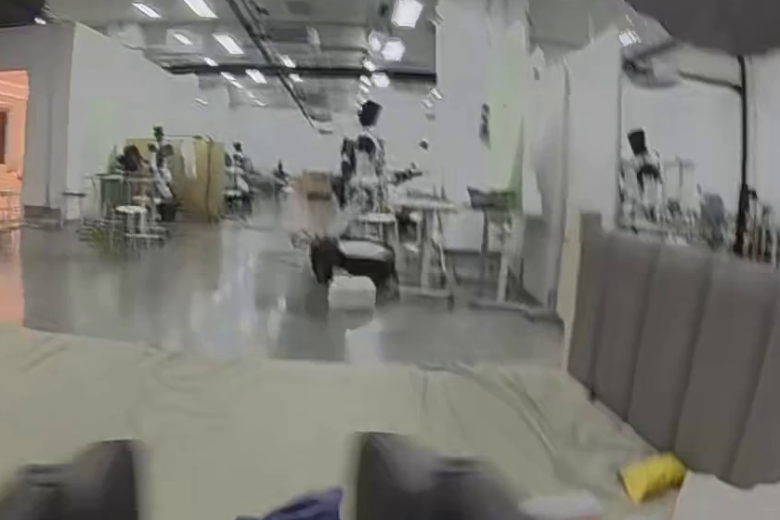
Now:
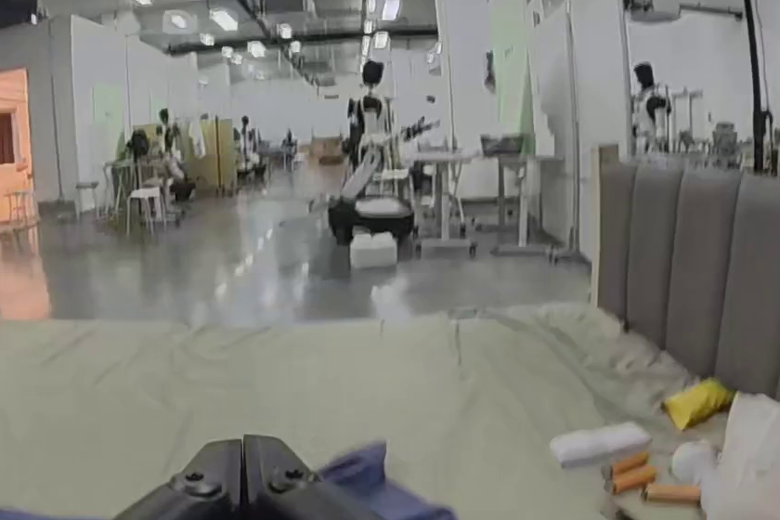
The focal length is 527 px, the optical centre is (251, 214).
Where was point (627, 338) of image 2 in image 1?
[591, 406]
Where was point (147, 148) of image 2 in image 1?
[138, 163]
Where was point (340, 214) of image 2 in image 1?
[322, 252]
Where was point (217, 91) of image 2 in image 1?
[215, 114]
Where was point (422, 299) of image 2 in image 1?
[395, 346]
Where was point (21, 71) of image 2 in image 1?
[22, 71]
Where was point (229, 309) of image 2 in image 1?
[203, 337]
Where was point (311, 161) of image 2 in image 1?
[299, 194]
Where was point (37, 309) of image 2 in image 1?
[13, 314]
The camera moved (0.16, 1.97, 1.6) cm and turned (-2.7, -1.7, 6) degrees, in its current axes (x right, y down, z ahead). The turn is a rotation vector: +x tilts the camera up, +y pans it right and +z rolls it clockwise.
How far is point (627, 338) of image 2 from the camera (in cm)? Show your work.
Same point in image 1: (591, 406)
Lens distortion: too large to triangulate
Estimated depth ≈ 85.6 cm
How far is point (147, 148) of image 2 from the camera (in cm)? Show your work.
Same point in image 1: (138, 163)
Lens distortion: small
Corrected for the turn = (138, 163) rotated by (2.7, 1.7, -6) degrees = (148, 150)
Parallax in y = 150 - 148 = 2 px, too small to triangulate
Estimated depth ≈ 678.8 cm
